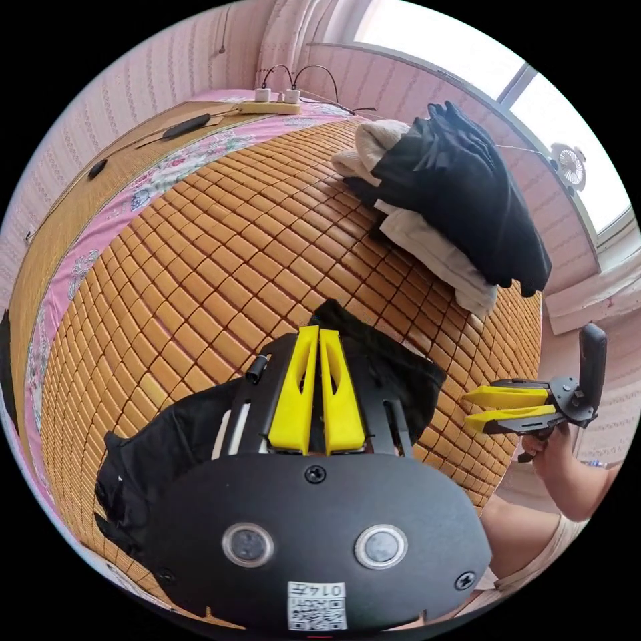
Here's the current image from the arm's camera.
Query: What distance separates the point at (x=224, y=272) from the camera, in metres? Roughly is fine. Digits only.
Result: 0.19
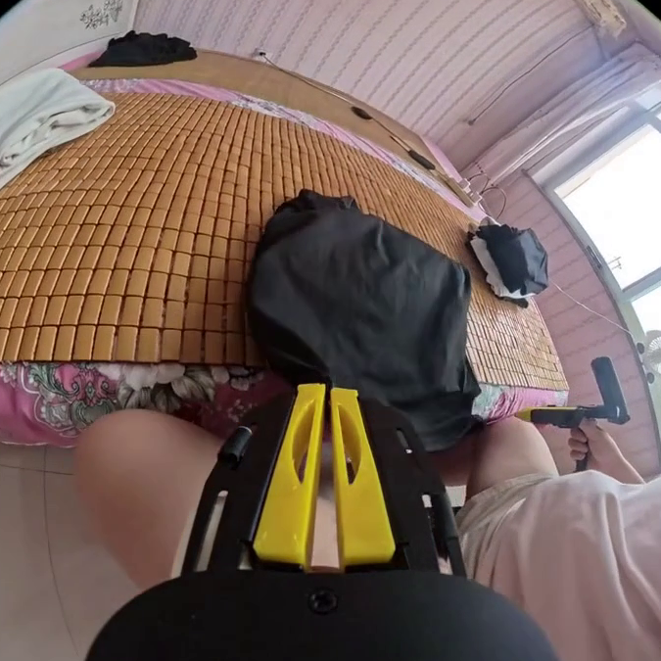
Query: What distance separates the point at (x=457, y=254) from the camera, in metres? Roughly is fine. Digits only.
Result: 0.81
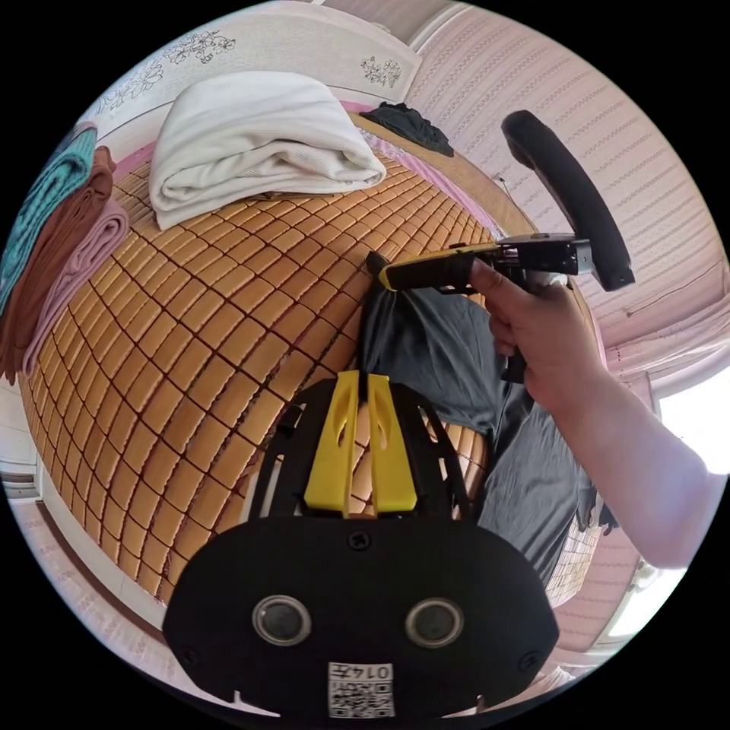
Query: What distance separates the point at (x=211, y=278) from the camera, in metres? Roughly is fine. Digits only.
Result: 0.16
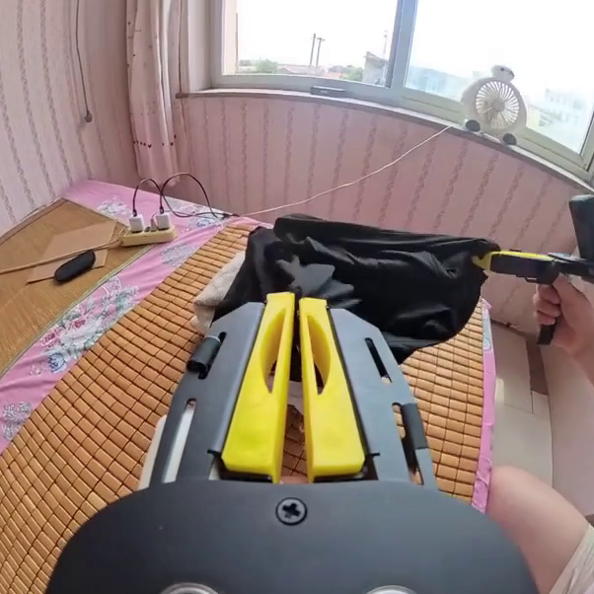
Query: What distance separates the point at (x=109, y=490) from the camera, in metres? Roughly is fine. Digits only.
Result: 0.34
